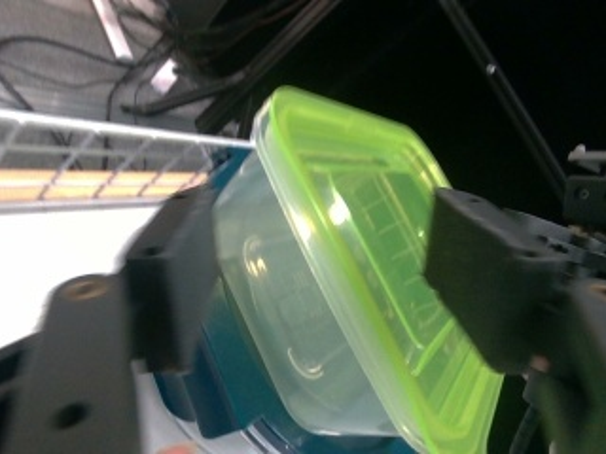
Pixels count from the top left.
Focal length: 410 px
In terms of distance to the camera, between the spot at pixel (x=177, y=328) and the spot at pixel (x=438, y=140) the larger belongs to the spot at pixel (x=438, y=140).
The spot at pixel (x=529, y=27) is farther from the camera than the spot at pixel (x=35, y=212) by 0.96 meters.
The spot at pixel (x=375, y=44) and the spot at pixel (x=209, y=93) differ in depth, and the closer of them is the spot at pixel (x=375, y=44).
The range from the camera to the spot at pixel (x=466, y=101) is 1.25 meters.
The distance of the spot at pixel (x=438, y=140) from the spot at pixel (x=209, y=93) is about 0.88 meters.
The straight-line distance between the spot at pixel (x=35, y=212) and the spot at pixel (x=375, y=44) is 1.37 meters.
